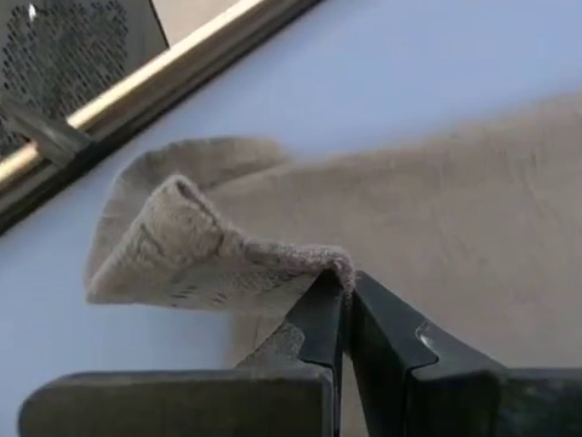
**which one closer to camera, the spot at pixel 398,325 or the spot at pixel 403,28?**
It looks like the spot at pixel 398,325 is nearer.

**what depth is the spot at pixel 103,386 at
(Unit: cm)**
That's 3.6 centimeters.

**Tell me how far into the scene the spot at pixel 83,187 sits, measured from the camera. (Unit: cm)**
27.9 centimeters.

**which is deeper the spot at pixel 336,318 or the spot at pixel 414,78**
The spot at pixel 414,78 sits farther back.

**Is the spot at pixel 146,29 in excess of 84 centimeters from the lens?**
No.

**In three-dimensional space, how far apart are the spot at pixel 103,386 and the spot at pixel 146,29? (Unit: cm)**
About 69.4 centimeters, straight-line.

